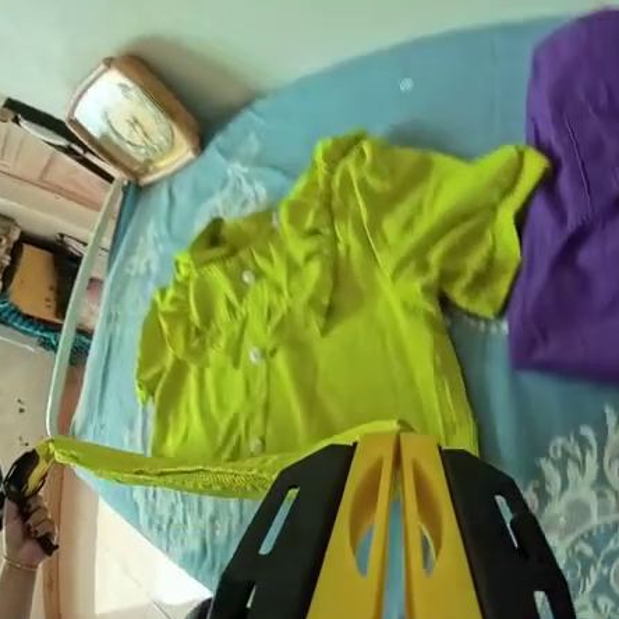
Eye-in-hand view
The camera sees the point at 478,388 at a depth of 414 mm.
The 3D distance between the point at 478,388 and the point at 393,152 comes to 379 mm.
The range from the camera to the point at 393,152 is 591 mm.
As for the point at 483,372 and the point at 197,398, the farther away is the point at 197,398.
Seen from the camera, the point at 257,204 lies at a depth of 861 mm.
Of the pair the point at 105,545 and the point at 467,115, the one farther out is the point at 105,545.
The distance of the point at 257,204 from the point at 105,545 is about 2680 mm.
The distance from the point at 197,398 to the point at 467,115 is 688 mm.
